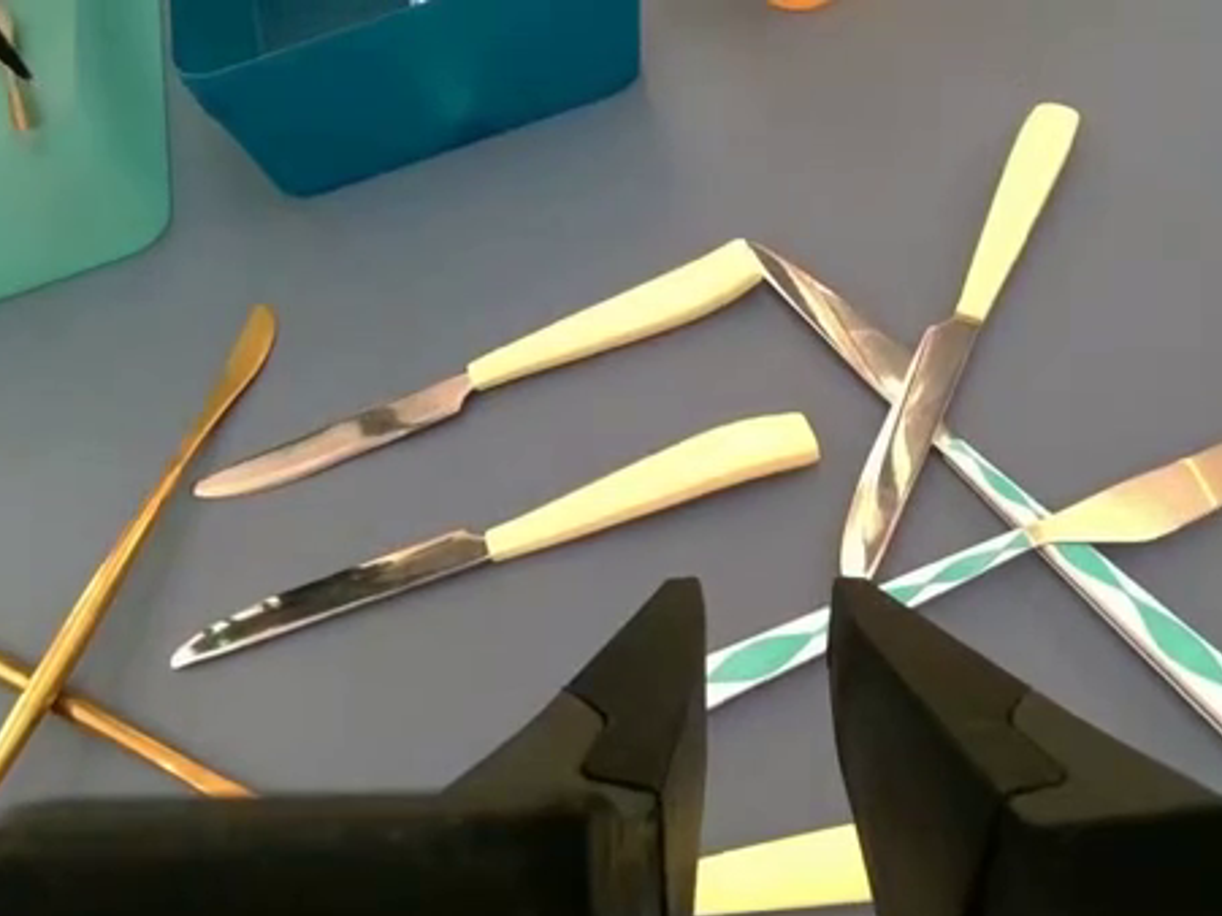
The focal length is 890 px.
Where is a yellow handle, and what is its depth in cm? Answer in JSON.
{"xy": [768, 445], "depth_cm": 27.9}
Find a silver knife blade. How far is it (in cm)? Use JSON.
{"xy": [448, 554], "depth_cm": 28.3}
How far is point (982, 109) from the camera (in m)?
0.354
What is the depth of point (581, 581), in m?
0.276
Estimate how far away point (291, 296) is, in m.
0.353
